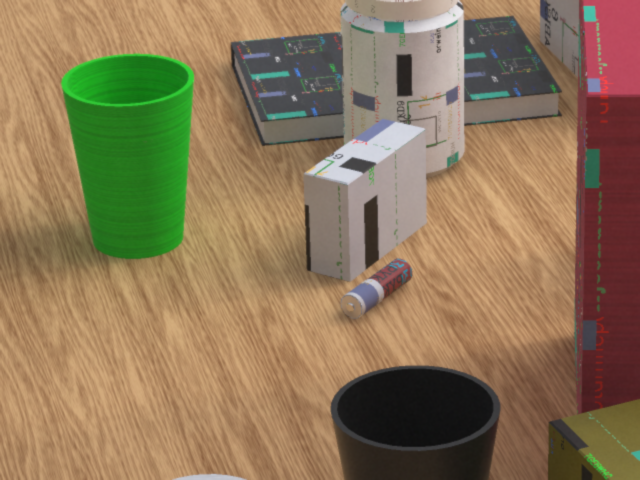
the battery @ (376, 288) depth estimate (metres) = 1.5
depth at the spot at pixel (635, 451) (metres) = 1.2
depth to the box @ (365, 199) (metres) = 1.5
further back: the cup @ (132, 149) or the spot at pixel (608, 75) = cup @ (132, 149)
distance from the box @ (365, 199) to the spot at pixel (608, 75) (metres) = 0.3
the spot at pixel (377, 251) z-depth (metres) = 1.5
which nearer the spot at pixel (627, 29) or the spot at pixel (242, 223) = spot at pixel (627, 29)
